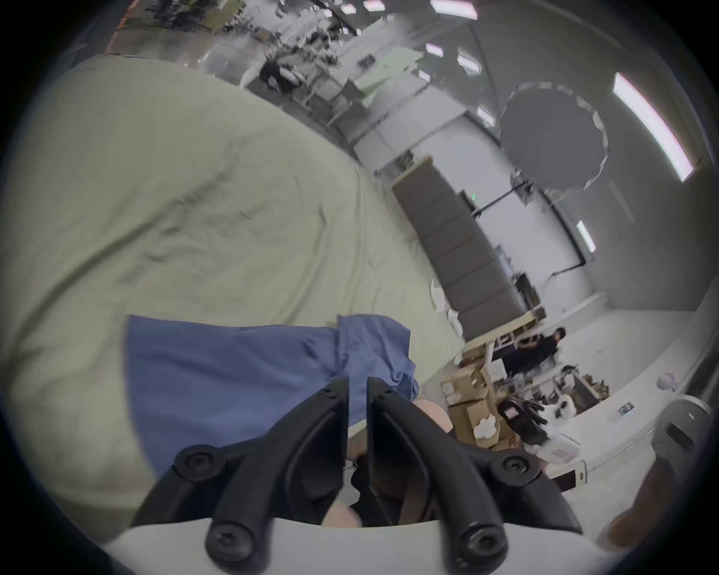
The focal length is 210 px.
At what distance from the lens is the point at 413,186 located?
126.7 cm

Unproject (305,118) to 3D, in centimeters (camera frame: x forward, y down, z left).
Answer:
(247.2, -256.3, 81.1)

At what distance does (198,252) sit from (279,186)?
0.27 metres

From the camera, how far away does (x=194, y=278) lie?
0.661 feet

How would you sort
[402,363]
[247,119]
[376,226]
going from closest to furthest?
[402,363] < [247,119] < [376,226]

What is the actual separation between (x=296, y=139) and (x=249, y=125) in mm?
219

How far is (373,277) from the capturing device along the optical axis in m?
0.55

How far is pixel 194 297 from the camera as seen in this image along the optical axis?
7.64 inches

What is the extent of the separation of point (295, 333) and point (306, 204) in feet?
1.08

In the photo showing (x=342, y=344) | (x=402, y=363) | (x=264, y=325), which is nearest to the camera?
(x=264, y=325)

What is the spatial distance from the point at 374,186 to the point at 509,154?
1.07m

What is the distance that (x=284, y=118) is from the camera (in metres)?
0.65

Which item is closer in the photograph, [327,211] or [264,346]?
[264,346]

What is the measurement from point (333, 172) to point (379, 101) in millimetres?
3598

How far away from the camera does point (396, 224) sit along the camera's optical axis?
0.99m

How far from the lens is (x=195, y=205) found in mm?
233

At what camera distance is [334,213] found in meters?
0.55

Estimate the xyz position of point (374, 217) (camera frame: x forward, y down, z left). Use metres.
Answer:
(0.796, -0.275, -0.058)

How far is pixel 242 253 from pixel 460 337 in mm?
995

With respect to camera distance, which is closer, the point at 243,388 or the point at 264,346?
the point at 243,388

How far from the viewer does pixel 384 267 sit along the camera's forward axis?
2.067 feet

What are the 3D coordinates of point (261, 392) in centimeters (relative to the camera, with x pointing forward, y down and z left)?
(18.9, 10.8, 10.2)

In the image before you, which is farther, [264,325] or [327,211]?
[327,211]
